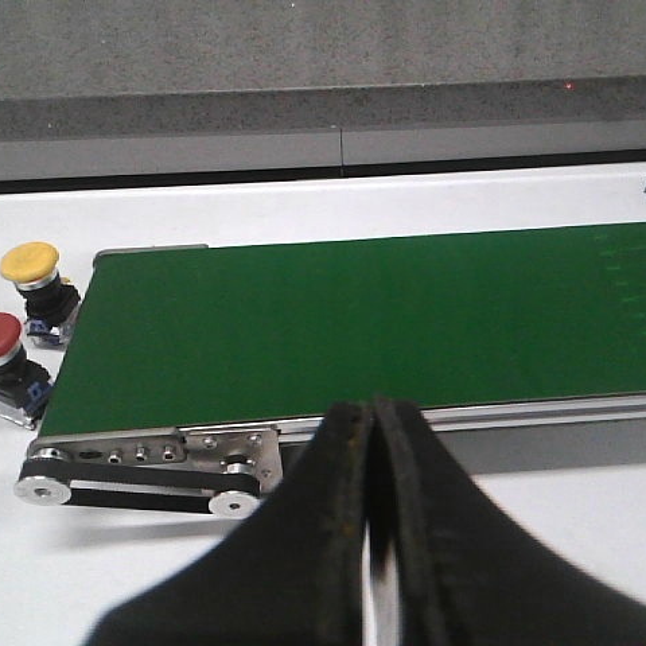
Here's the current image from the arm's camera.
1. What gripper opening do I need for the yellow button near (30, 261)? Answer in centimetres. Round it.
4 cm
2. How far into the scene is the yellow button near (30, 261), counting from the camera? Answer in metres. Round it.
0.45 m
